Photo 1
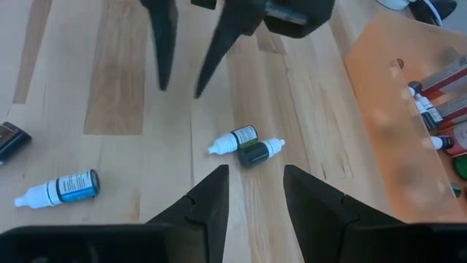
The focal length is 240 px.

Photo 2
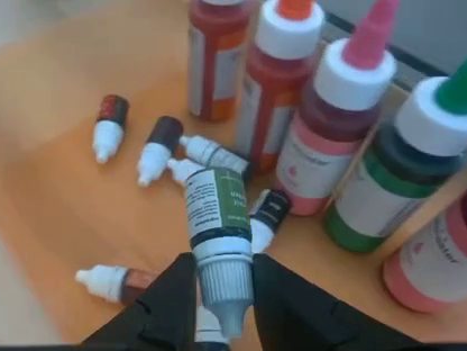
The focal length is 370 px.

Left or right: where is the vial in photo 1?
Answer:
left
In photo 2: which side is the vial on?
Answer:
left
